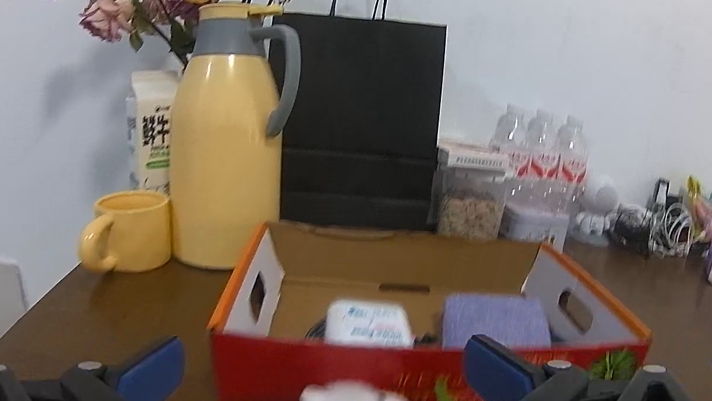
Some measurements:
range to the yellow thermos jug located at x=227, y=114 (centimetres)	46.6
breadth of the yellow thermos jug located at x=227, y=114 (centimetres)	13.1
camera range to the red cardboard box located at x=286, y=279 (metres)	0.491
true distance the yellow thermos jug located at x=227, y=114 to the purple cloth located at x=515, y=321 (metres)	0.363
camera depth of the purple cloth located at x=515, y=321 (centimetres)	36.3
